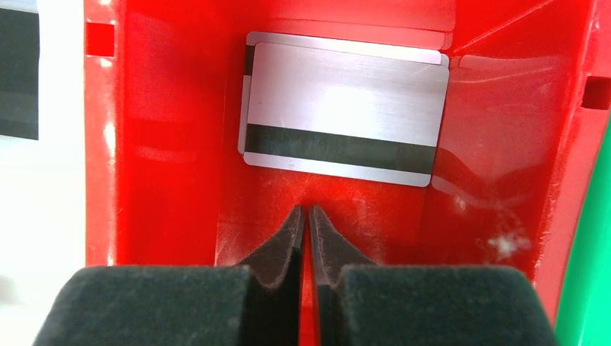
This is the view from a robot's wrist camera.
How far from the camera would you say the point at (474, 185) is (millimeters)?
That's 107 millimeters.
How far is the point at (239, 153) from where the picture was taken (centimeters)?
Approximately 14.9 centimeters.
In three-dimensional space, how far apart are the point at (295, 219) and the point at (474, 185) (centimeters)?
About 6.4 centimeters apart.
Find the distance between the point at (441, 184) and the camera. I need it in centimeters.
Around 13.4 centimeters.
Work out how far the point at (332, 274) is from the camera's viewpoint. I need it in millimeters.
About 72 millimeters from the camera.
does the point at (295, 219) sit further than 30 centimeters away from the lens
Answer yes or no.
no
